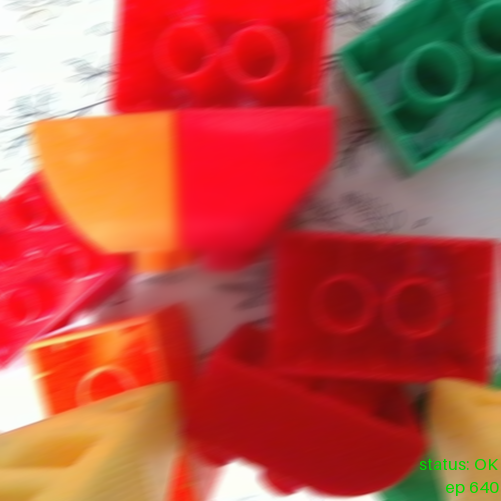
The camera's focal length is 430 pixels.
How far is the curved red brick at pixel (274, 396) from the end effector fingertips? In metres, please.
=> About 0.010 meters straight-line.
